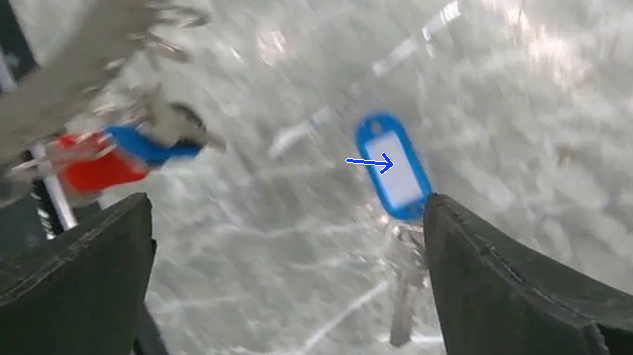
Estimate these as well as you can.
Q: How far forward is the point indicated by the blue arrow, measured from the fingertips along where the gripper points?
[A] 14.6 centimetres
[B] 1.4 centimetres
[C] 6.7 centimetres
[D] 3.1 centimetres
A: C
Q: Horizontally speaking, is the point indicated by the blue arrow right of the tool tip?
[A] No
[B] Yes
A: B
